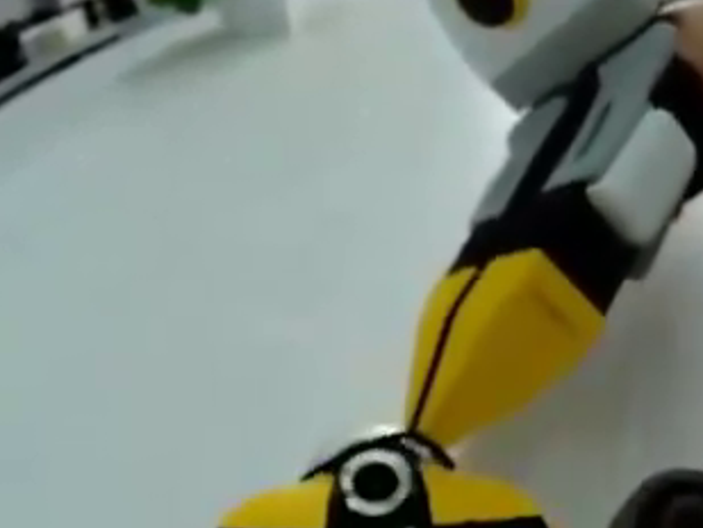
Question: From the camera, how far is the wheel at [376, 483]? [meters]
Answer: approx. 0.122 meters

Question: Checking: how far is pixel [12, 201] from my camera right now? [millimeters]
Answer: approx. 372 millimeters

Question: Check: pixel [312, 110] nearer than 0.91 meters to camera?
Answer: yes

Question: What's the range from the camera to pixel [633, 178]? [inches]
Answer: approx. 3.9 inches

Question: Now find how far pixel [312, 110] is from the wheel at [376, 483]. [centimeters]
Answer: approx. 33.1 centimeters

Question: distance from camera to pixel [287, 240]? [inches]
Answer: approx. 9.8 inches

